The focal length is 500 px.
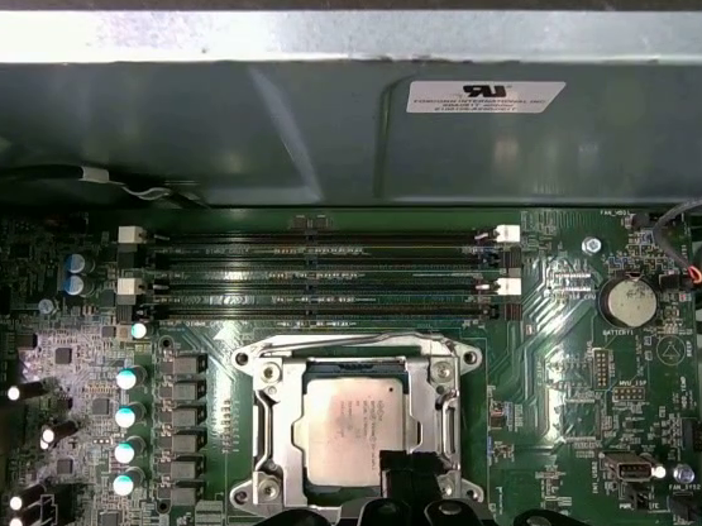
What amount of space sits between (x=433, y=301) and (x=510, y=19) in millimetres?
152

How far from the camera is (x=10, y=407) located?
0.20m

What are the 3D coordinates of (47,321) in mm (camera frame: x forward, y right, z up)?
(214, -127, -25)

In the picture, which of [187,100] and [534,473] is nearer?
[187,100]

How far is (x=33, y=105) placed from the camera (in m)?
0.12

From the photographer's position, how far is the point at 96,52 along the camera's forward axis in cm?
6.4

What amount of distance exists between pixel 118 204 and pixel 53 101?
0.10 metres

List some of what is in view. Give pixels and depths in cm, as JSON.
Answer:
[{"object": "coin battery", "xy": [628, 304], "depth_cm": 19.9}, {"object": "cpu cover", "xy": [268, 425], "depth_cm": 20.2}]

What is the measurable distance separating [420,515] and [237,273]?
12.8 cm

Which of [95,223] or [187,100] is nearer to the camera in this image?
[187,100]

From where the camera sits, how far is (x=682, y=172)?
158mm

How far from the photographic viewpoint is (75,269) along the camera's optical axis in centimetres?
20.6

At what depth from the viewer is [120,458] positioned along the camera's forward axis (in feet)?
0.66

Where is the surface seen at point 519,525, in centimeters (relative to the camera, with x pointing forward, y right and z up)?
(9.8, 3.4, -5.2)

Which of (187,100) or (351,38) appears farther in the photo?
(187,100)

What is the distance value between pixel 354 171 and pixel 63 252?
13.7 centimetres

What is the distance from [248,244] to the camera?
211 mm

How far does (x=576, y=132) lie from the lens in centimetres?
12.1
